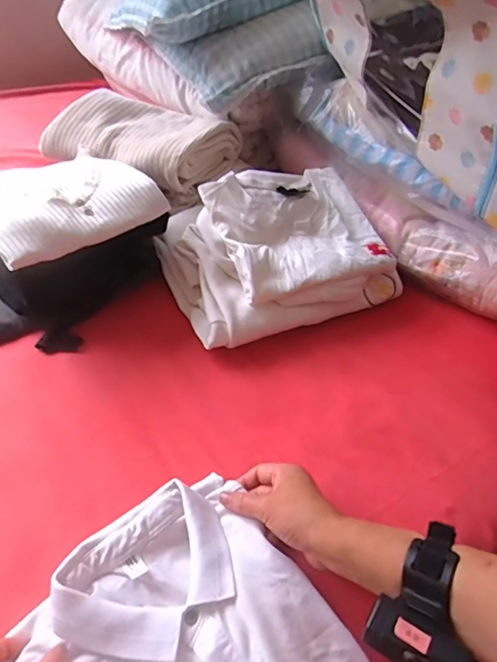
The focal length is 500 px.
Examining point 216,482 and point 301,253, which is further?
point 301,253

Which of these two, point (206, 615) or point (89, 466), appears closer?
point (206, 615)

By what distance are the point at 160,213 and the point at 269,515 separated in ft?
1.32

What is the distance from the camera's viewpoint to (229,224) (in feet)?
2.24

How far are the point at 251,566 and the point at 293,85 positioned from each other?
28.78 inches

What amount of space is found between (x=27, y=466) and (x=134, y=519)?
0.489 ft

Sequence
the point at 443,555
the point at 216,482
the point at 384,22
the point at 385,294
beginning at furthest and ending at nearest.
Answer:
1. the point at 385,294
2. the point at 384,22
3. the point at 216,482
4. the point at 443,555

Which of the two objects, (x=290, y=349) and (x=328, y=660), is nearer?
(x=328, y=660)

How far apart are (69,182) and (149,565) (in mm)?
473

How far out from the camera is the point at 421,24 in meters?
0.56

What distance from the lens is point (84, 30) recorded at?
100.3 cm

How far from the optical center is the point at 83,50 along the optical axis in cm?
104.7

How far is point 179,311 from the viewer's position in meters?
0.71

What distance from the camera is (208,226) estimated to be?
2.265 ft

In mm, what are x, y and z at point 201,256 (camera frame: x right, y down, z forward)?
(-67, -108, 694)

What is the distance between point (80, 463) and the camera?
22.40 inches

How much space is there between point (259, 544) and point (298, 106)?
681 mm

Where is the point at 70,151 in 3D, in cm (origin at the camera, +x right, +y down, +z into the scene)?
(-29.1, -29.5, 78.5)

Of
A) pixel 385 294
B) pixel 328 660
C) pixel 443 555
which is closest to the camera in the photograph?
pixel 443 555

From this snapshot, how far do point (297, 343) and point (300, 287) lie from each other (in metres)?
0.08

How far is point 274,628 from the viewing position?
1.483 feet

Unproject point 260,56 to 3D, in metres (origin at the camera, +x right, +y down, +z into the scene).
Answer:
(0.019, -0.450, 0.772)

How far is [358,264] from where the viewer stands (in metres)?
0.69
